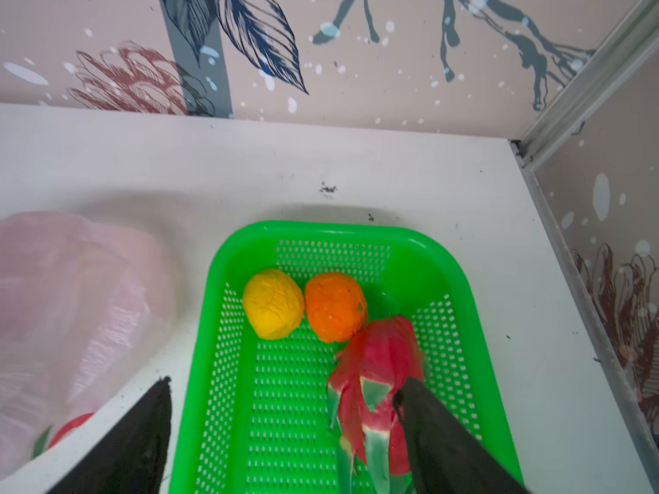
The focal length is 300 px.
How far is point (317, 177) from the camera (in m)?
0.497
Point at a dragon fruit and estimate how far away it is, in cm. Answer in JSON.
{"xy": [380, 357], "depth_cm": 27.2}
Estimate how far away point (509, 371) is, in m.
0.357
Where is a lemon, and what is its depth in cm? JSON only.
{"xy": [273, 298], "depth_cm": 31.7}
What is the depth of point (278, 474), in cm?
29.9
